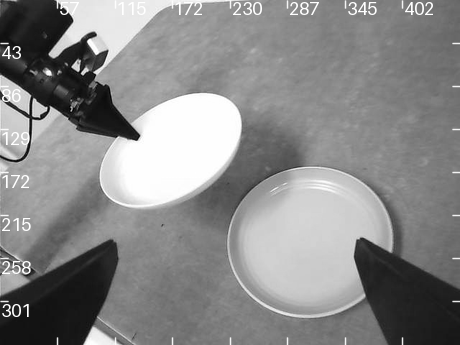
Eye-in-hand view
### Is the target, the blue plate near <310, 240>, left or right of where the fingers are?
right

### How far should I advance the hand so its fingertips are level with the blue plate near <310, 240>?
0.246 m

